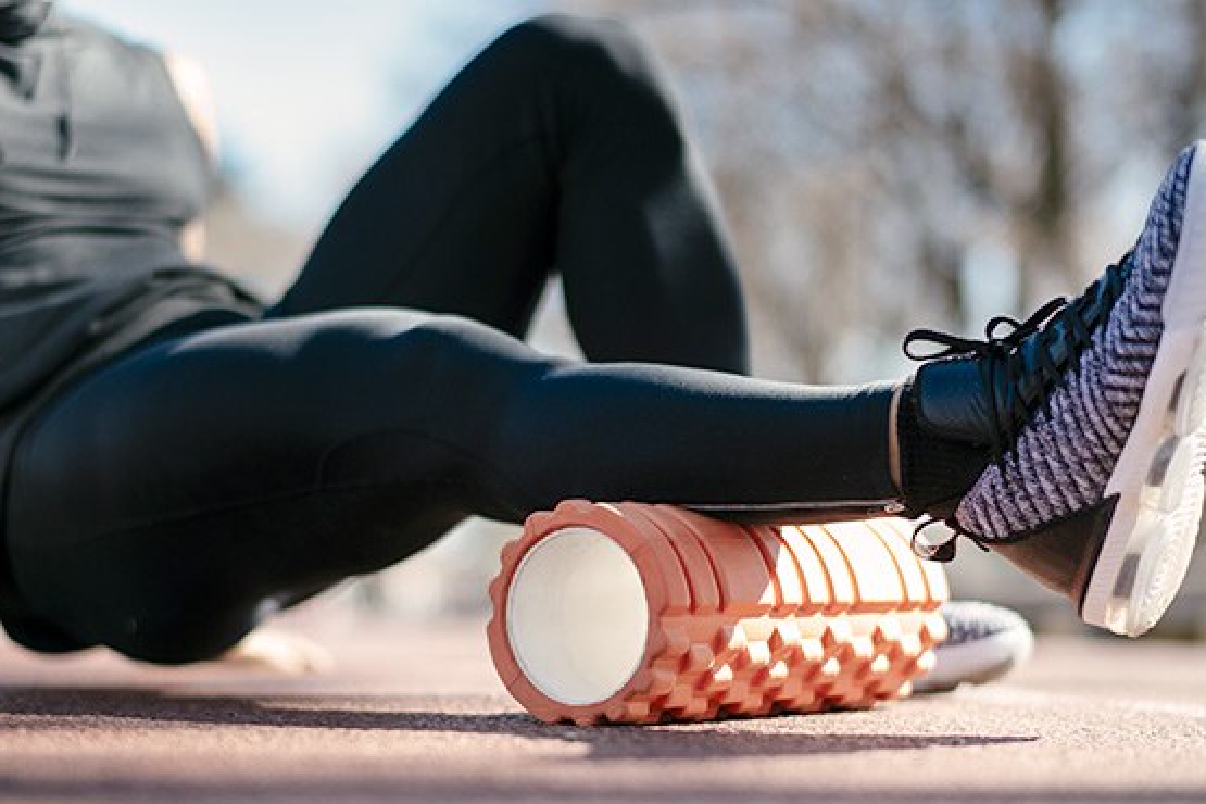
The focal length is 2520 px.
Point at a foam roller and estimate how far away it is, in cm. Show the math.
Position in the image: (709, 613)
Endpoints: (492, 618), (939, 613)
Span in pixels = sqrt((939 - 492)^2 + (618 - 613)^2) = 447 px
True span ≈ 29.1 cm
Depth = focal length * true span / span in pixels = 2520 * 29.1 / 447 = 164.1 cm
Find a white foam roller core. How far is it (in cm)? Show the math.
Position in the image: (576, 616)
Endpoints: (574, 529), (581, 705)
Span in pixels = sqrt((581 - 574)^2 + (705 - 529)^2) = 176 px
True span ≈ 11.5 cm
Depth = focal length * true span / span in pixels = 2520 * 11.5 / 176 = 164.7 cm
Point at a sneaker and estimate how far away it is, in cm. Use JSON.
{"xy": [1098, 405], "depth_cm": 144.0}
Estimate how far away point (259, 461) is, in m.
1.679
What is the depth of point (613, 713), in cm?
158.9
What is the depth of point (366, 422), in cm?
163.2
